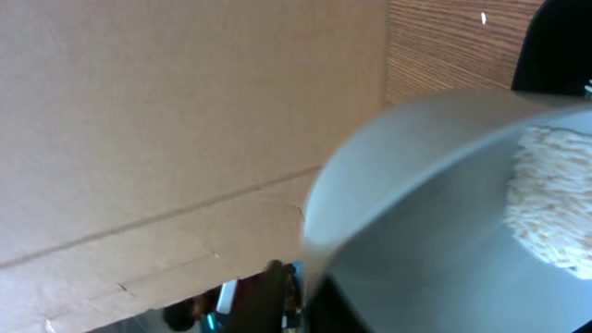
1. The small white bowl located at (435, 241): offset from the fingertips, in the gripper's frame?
Right by 6.6 cm, down by 2.1 cm, forward by 4.0 cm
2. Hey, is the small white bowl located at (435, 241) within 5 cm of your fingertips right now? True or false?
False
